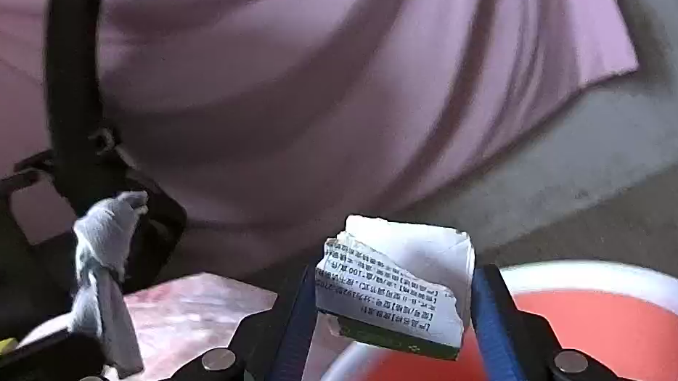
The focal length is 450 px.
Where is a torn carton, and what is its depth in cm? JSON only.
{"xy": [392, 286], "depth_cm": 10.9}
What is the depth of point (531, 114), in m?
1.153
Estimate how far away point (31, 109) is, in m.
0.871
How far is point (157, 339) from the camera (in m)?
0.304
